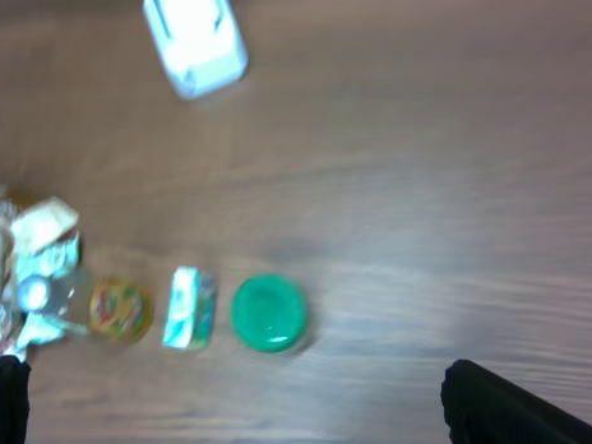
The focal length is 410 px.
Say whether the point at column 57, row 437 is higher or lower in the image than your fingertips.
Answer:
Lower
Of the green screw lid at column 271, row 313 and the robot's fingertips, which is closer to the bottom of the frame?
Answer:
The robot's fingertips
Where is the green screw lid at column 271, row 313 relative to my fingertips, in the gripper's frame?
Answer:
Right: 19 mm, then down: 139 mm, then forward: 215 mm
